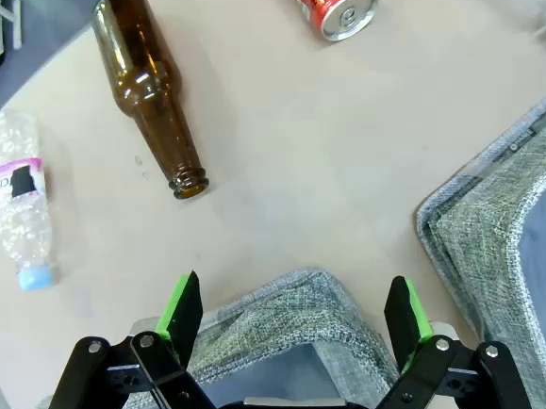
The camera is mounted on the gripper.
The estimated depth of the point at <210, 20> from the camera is 260 millimetres.
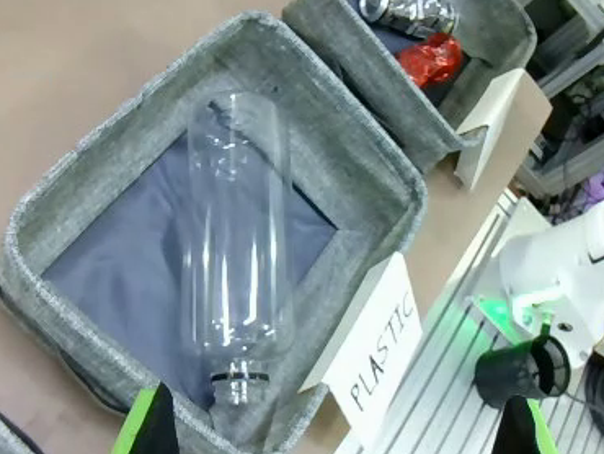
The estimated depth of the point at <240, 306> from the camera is 465 millimetres.
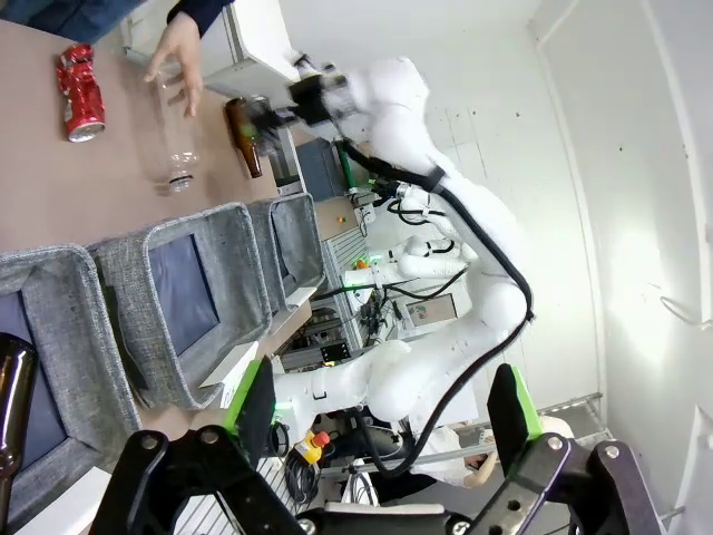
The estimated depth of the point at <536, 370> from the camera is 3343 millimetres.
